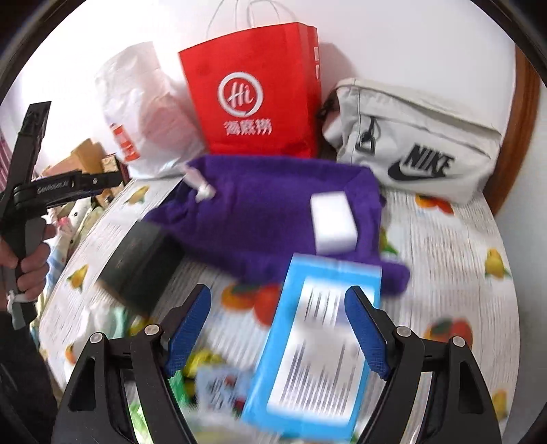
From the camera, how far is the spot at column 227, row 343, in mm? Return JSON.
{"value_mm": 205}
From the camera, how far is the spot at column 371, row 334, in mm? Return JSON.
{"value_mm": 78}
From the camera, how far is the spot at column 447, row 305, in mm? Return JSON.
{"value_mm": 188}
